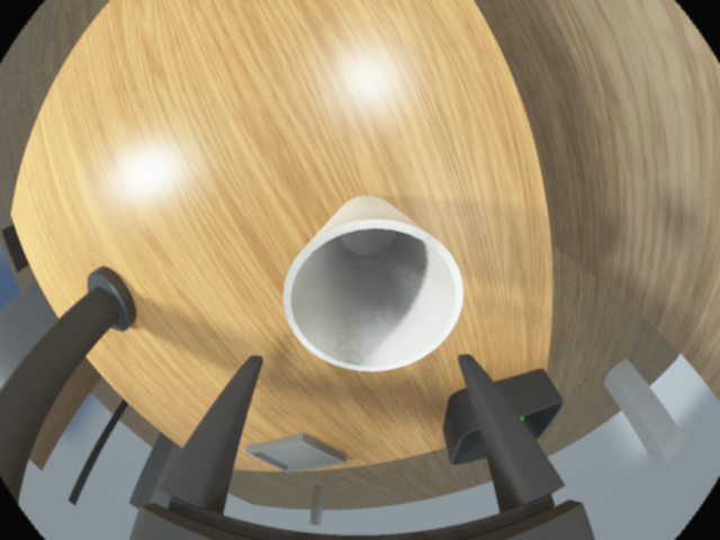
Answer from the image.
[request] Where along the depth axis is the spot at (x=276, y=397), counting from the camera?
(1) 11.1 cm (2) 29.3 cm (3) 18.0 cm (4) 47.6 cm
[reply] 2
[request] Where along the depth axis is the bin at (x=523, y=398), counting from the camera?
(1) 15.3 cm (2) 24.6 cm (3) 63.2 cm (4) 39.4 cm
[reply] 2
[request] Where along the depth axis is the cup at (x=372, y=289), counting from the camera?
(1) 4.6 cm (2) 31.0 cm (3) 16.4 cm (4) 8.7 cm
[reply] 3
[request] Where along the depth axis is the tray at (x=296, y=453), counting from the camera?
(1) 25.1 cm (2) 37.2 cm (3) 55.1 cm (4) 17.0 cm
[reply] 2
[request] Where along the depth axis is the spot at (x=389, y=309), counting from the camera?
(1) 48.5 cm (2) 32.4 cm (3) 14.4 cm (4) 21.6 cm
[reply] 3
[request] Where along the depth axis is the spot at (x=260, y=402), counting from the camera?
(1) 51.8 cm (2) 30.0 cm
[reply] 2
